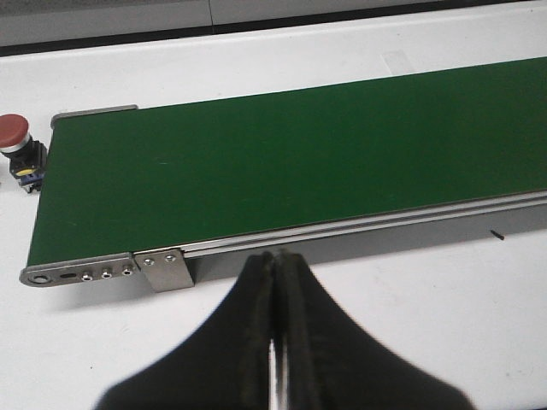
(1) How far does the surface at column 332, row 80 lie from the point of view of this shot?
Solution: Roughly 0.511m.
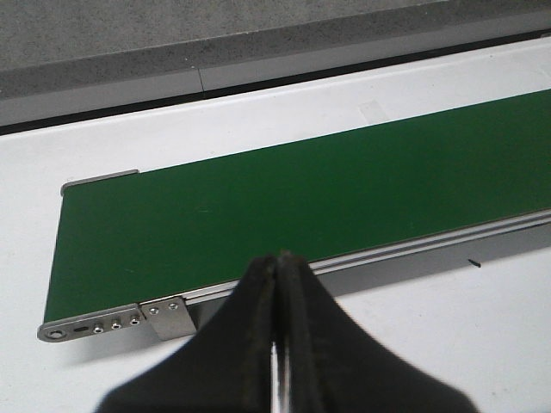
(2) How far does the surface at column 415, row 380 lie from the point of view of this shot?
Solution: Roughly 0.064m.
